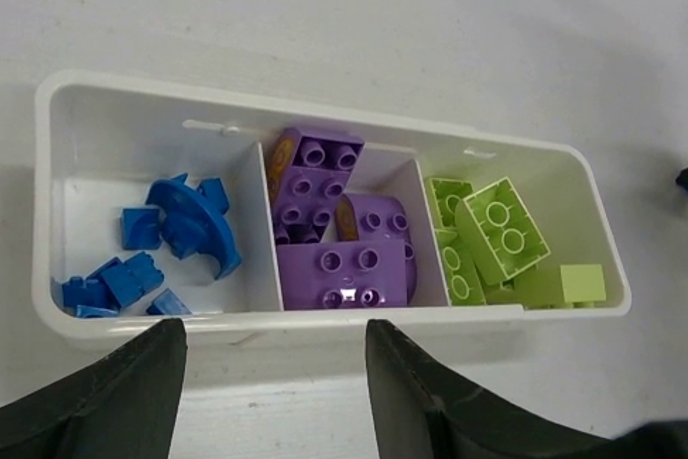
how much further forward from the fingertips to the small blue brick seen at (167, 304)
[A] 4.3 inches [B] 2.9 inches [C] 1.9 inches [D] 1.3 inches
[C]

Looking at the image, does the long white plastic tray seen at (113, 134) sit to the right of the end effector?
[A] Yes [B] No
[B]

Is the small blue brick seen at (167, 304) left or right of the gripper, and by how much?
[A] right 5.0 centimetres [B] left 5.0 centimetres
[B]

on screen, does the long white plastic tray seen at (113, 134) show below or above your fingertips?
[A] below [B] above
[B]

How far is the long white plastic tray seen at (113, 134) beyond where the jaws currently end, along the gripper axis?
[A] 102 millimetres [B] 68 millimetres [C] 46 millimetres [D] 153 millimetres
[A]

